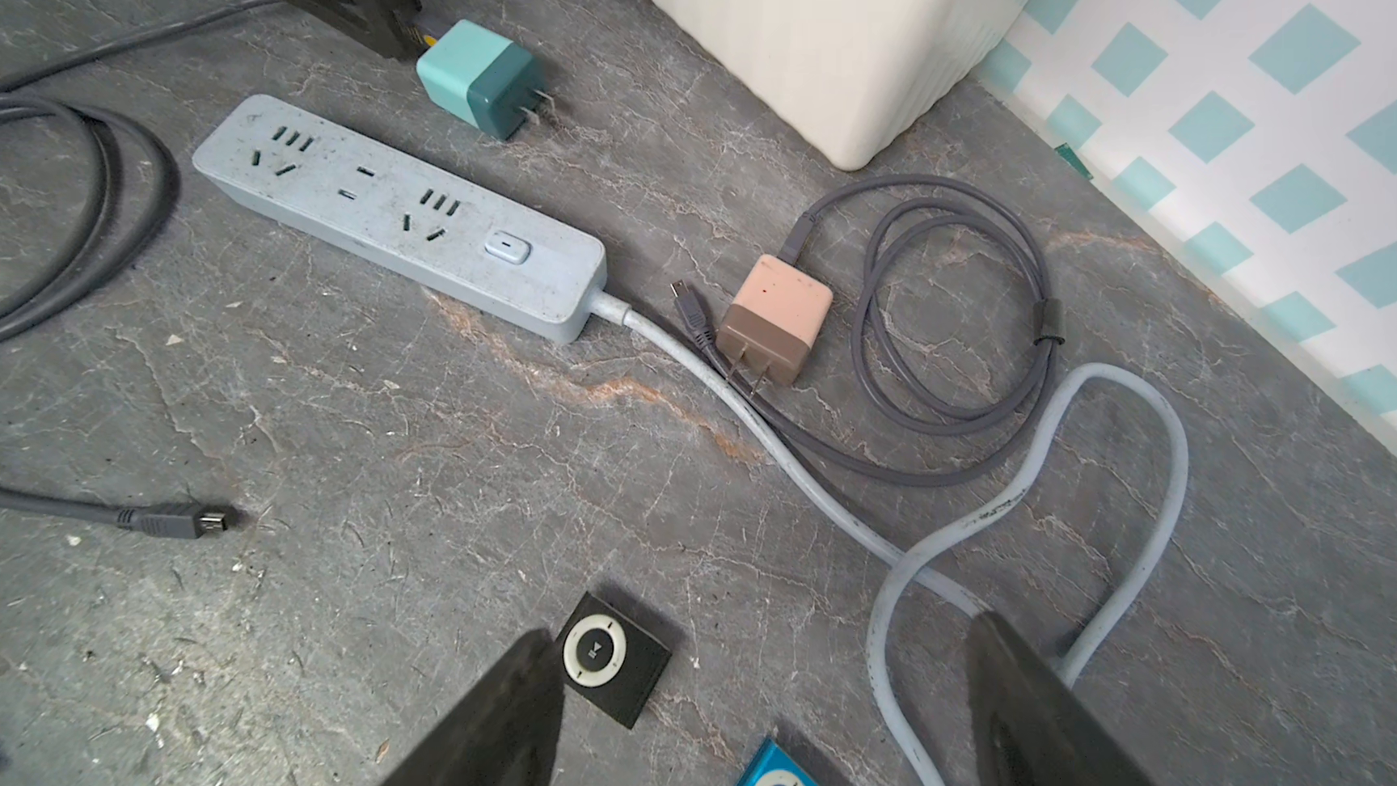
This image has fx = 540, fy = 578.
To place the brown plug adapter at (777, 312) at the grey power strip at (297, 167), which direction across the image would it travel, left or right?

left

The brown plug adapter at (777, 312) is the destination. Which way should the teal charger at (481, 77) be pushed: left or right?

right

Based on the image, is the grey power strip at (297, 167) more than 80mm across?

no

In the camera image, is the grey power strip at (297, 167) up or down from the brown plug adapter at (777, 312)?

up

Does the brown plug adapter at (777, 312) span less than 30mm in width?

no

